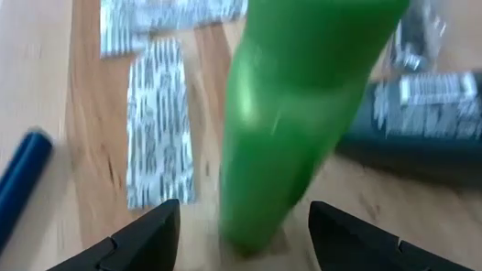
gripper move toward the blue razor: Left: 9.5 cm; up: 0.3 cm; forward: 0.7 cm.
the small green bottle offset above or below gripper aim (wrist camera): Up: 4.4 cm.
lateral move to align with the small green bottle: Right: 0.5 cm.
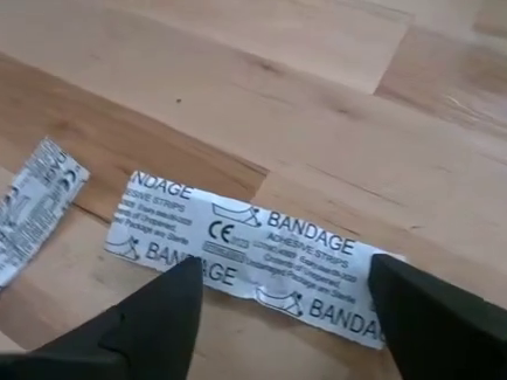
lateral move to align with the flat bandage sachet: Left: 1.3 cm.
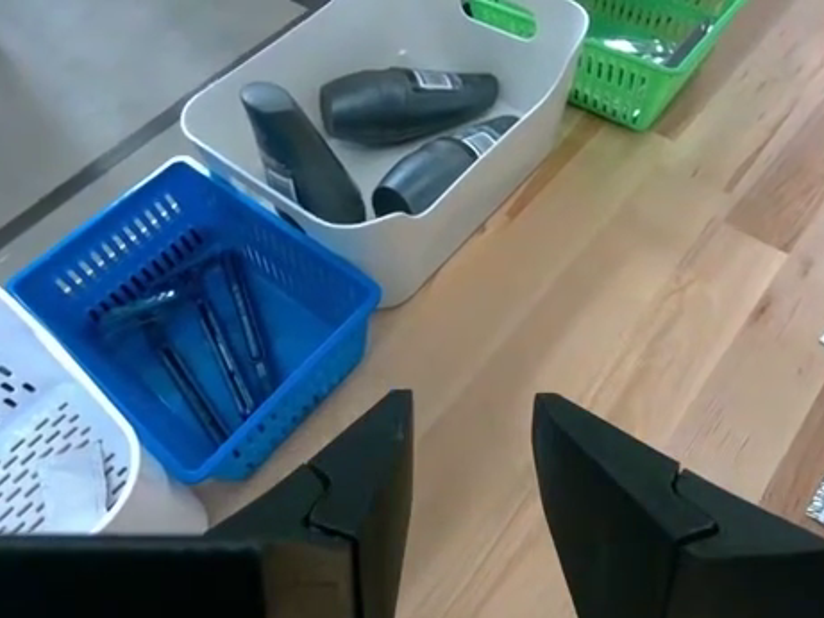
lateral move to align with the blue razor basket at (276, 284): Left: 9.3 cm.
